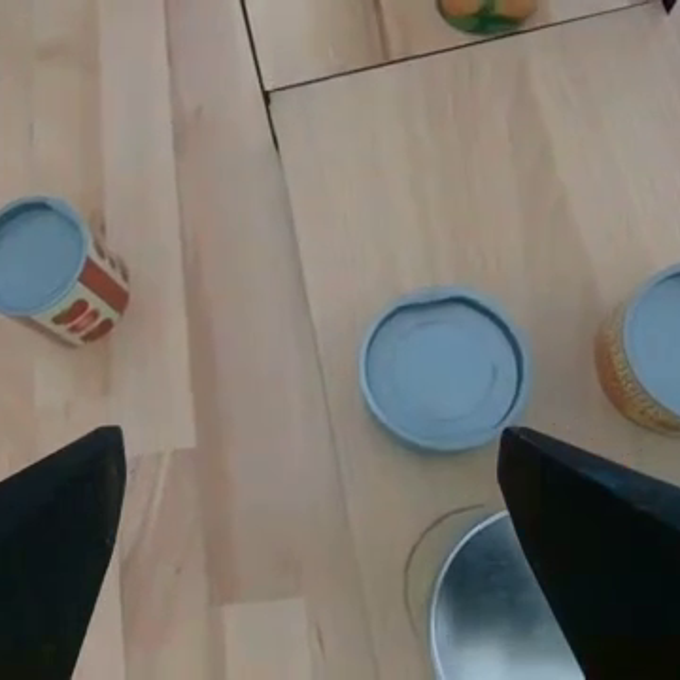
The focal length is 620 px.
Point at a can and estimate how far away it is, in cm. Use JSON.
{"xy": [48, 272], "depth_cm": 30.3}
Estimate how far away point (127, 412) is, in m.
0.334
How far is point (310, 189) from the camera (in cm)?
30.2
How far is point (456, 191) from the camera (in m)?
0.289
